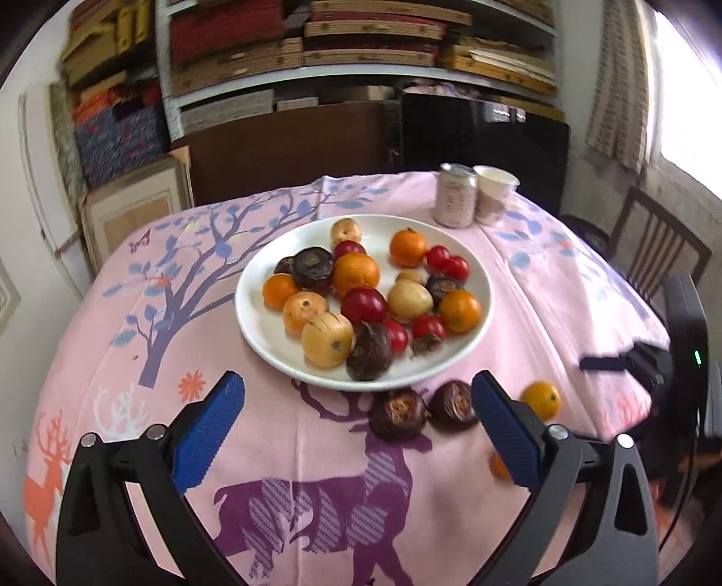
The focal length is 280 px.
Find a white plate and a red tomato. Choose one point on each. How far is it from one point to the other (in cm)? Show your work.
White plate: at (261, 326), depth ≈ 24.4 cm
Red tomato: at (362, 304), depth ≈ 22.8 cm
Gap across the image ≈ 9.4 cm
Depth gap = 24.4 - 22.8 = 1.6 cm
Distance = √(gap across the image² + depth gap²) = √(9.4² + 1.6²) = 9.5 cm
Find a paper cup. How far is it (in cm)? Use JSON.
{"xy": [495, 184], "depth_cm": 34.9}
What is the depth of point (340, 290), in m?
0.26
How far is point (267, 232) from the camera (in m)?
0.41
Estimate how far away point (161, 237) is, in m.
0.42
